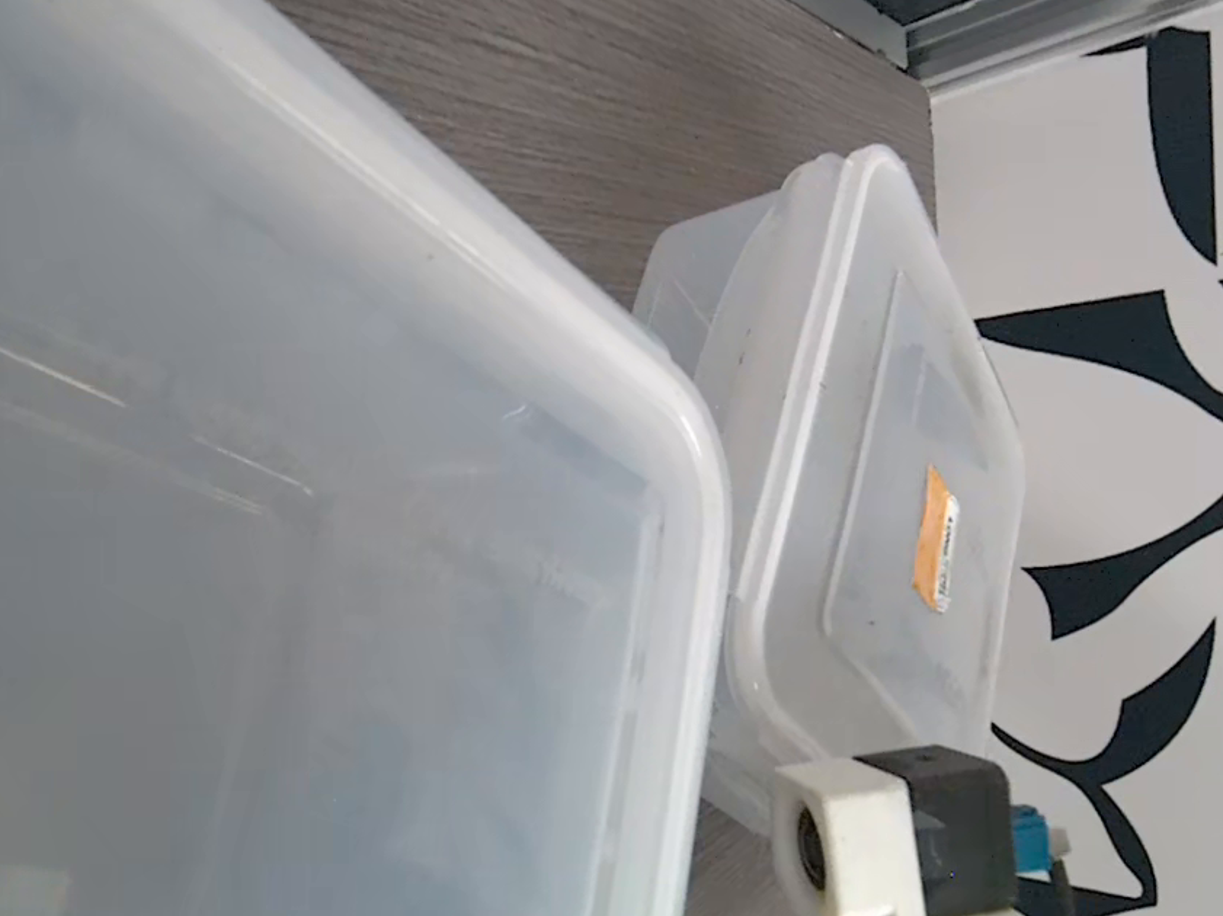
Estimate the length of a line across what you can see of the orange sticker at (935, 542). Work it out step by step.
Physical span ≈ 3.9 cm
Edge pixels: (929, 604), (942, 476)
Span in the image = √((942 − 929)² + (604 − 476)²) = 129 px
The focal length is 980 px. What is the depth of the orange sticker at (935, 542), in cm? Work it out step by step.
Distance = focal length × physical span / span in the image = 980 × 3.9 / 129 = 29.6 cm
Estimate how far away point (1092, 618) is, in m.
0.57
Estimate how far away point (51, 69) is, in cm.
8.5
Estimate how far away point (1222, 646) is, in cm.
52.9
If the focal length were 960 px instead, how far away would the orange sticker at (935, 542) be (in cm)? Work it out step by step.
Distance = focal length × physical span / span in the image = 960 × 3.9 / 129 = 29.0 cm
